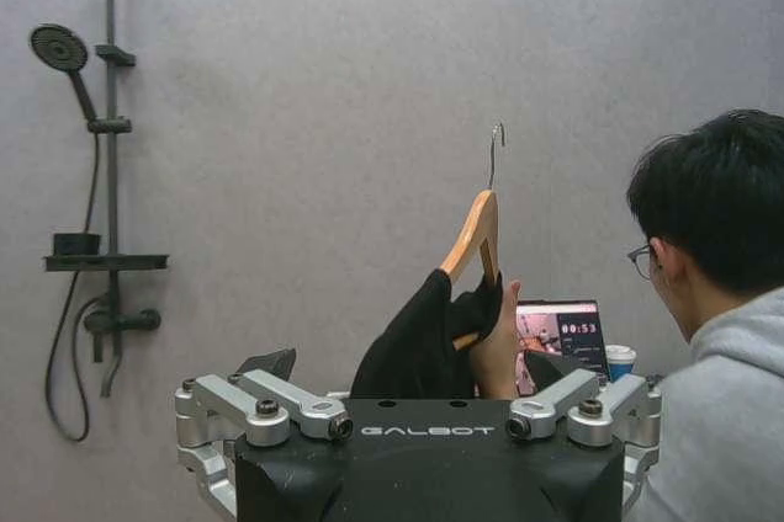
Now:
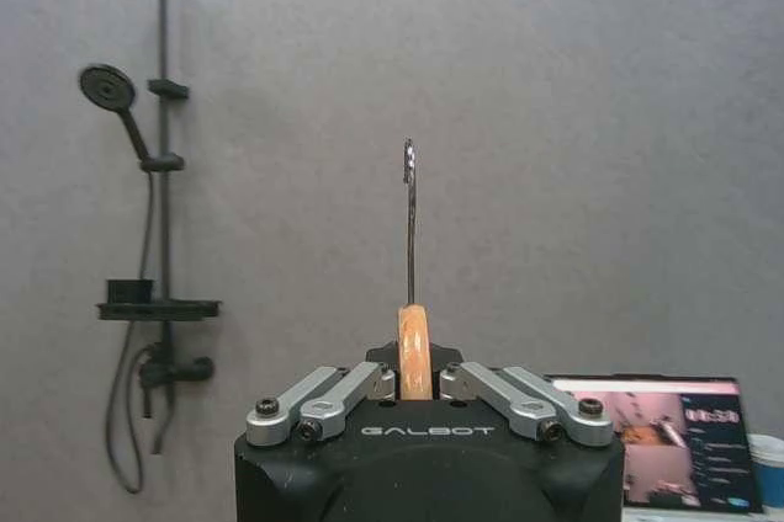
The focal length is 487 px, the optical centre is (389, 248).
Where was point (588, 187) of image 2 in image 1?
[490, 158]
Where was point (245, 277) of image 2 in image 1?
[192, 233]
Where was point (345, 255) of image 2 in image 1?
[286, 213]
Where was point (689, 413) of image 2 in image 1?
[563, 327]
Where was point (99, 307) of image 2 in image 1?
[45, 259]
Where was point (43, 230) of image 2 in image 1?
out of view
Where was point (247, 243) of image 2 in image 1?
[193, 202]
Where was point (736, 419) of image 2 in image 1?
[595, 330]
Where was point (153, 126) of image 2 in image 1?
[100, 90]
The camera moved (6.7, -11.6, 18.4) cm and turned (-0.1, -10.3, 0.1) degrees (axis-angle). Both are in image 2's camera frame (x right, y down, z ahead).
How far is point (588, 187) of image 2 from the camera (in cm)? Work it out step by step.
Same point in image 1: (490, 158)
Lens distortion: small
Without the rotation = (490, 158) rotated by (0.1, 10.3, -0.1) degrees = (586, 152)
Parallax in y = 152 - 187 = -35 px
Pixels from centre = 152 - 248 = -96 px
Depth = (focal length · move down - pixels from centre · move ahead) / parallax = (487 · (-11.6) - (-96) · 18.4) / (-35) = (-5649.2 - (-1766.4)) / (-35) = -3882.8 / (-35) = 110.9 cm
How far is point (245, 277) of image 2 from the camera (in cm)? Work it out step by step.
Same point in image 1: (192, 233)
Lens distortion: small
Without the rotation = (192, 233) rotated by (0.1, 10.3, -0.1) degrees = (288, 233)
Parallax in y = 233 - 277 = -44 px
Pixels from centre = 233 - 248 = -15 px
Depth = (focal length · move down - pixels from centre · move ahead) / parallax = (487 · (-11.6) - (-15) · 18.4) / (-44) = (-5649.2 - (-276)) / (-44) = -5373.2 / (-44) = 122.1 cm
